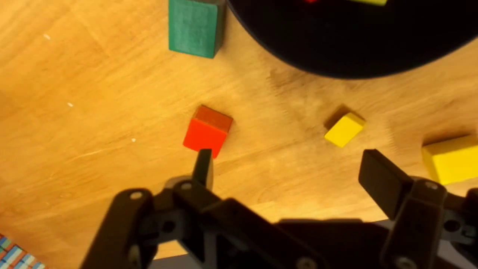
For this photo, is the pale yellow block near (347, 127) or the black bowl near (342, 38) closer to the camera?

The black bowl.

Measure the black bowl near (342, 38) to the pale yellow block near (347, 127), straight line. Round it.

Roughly 3 in.

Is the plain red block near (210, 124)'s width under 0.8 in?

No.

